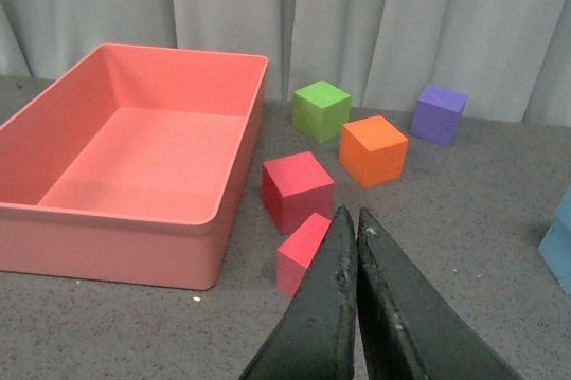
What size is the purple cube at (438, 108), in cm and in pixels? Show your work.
Actual span ≈ 8.1 cm
Edges: (428, 140), (445, 89)
Apparent span = √((445 - 428)² + (140 - 89)²) = 54 px
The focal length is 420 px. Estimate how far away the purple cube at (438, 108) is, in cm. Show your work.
Depth = focal length · actual span / apparent span = 420 · 8.1 / 54 = 63.0 cm
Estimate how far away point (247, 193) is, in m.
0.514
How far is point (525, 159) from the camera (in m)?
0.612
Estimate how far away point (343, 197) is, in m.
0.517
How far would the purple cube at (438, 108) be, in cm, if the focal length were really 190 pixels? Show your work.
Depth = focal length · actual span / apparent span = 190 · 8.1 / 54 = 28.5 cm
